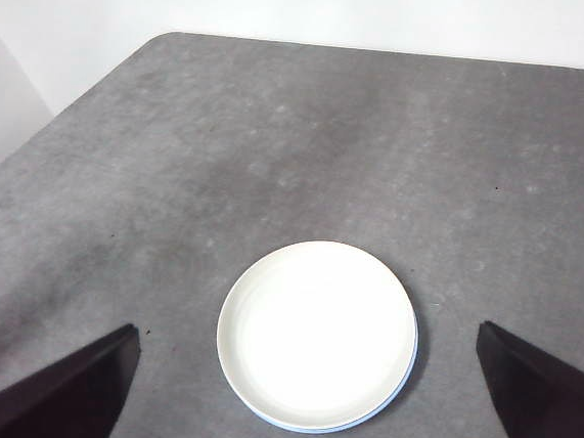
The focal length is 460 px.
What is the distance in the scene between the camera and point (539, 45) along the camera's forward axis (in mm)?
708

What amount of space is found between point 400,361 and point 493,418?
9.2 centimetres

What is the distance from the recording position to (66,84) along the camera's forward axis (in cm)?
139.5

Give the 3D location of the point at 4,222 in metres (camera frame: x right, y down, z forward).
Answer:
(-0.431, 0.006, 0.711)

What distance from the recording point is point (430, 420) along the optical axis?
0.417 m

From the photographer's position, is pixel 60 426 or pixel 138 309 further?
pixel 138 309

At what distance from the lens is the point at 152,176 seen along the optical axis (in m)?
0.719

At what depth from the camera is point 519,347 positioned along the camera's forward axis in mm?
102

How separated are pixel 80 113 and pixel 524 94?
2.506 feet

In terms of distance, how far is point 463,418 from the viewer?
16.22 inches

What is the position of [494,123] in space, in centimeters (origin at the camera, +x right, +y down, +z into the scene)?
(29.0, -13.7, 65.5)

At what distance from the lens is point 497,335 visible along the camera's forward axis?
10.9 centimetres

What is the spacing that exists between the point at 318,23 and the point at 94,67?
70.9 cm

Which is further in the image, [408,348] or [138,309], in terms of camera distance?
[138,309]

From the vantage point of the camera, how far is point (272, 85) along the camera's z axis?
82.5 cm

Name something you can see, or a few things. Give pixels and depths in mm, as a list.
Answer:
- white plate (407, 369): 429 mm

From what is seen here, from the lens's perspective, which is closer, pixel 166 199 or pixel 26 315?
pixel 26 315

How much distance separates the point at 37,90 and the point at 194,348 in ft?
4.315
